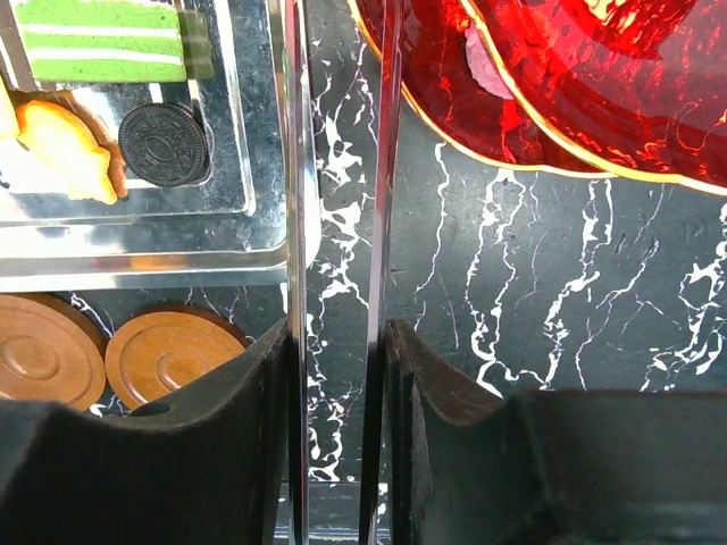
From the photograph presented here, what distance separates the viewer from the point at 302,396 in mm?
131

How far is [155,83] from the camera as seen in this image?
243 millimetres

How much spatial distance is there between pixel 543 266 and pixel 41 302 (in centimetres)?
33.5

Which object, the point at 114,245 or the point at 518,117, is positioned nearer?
the point at 518,117

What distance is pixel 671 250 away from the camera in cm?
28.8

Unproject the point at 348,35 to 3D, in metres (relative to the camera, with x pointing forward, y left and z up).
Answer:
(0.234, 0.009, 0.127)

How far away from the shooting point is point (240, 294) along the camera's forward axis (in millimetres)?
304

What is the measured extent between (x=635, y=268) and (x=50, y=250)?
1.263 ft

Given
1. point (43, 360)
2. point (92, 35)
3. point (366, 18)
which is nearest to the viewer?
point (92, 35)

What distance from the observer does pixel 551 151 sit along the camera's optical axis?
0.253 metres

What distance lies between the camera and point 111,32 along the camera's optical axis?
19.9cm

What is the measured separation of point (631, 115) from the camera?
239mm

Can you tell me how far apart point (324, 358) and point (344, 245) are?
0.296 ft

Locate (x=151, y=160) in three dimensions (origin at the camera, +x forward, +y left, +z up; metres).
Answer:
(0.249, 0.119, 0.065)

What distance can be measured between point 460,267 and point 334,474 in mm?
216

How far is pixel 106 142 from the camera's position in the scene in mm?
256

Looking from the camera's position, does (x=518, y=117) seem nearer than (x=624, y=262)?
Yes
